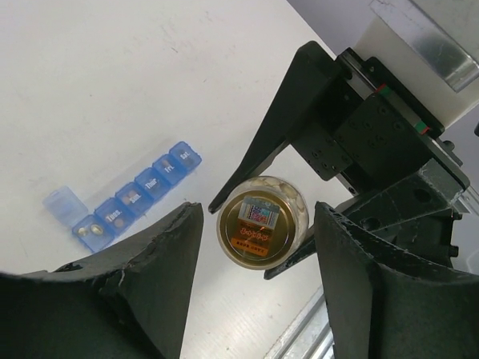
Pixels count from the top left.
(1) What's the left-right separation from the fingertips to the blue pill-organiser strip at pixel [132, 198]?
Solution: 148 millimetres to the left
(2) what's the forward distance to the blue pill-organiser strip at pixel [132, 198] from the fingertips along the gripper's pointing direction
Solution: 126 millimetres
